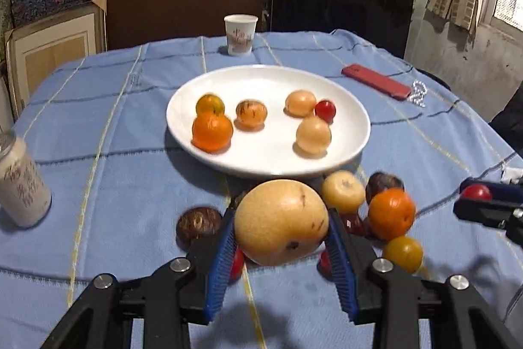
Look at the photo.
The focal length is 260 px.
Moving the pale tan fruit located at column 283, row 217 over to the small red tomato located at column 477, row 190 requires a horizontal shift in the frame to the right.
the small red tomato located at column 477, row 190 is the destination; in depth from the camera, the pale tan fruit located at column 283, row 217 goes farther
